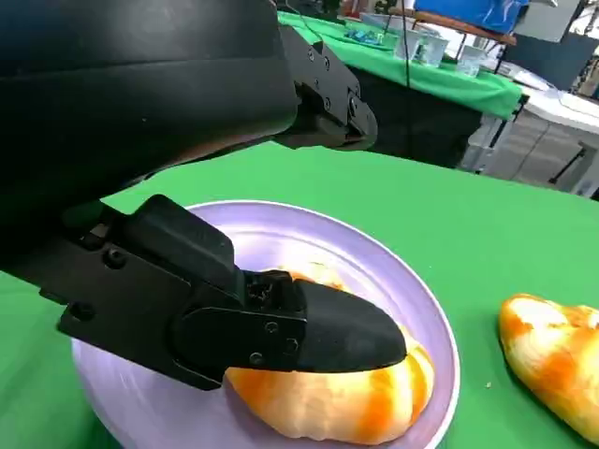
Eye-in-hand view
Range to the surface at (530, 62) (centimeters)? 138.2cm
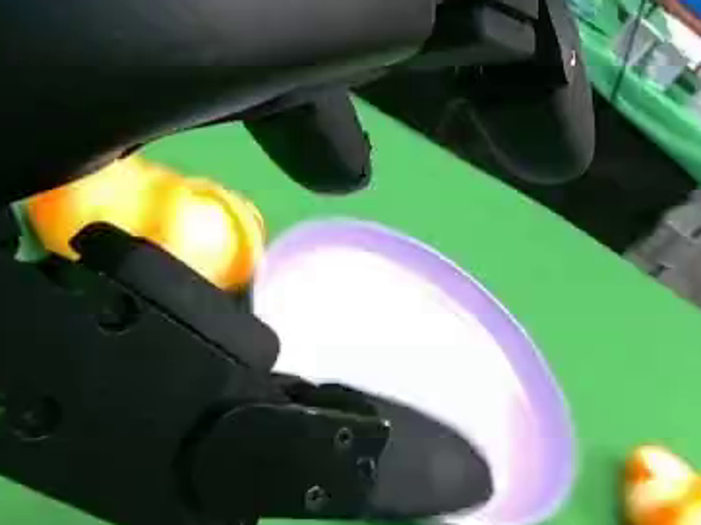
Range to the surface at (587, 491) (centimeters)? 42.8cm
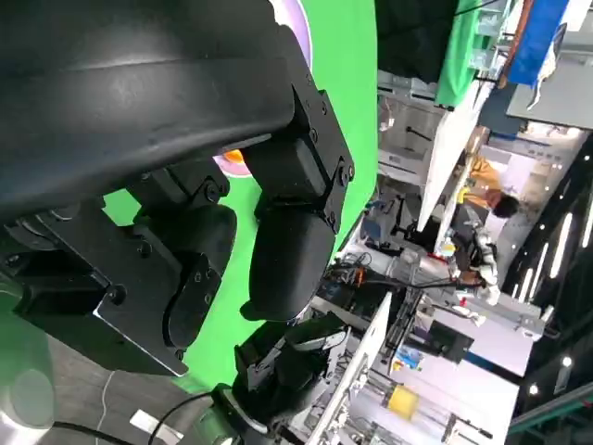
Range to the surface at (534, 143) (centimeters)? 453.6cm
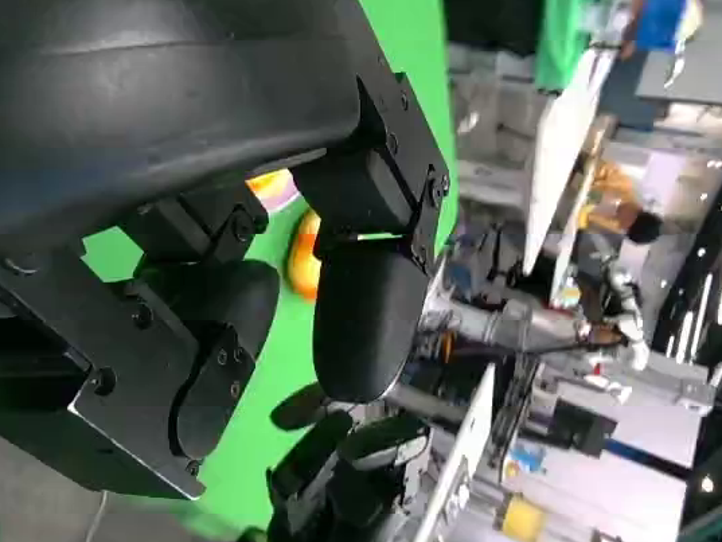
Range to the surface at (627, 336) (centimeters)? 247.5cm
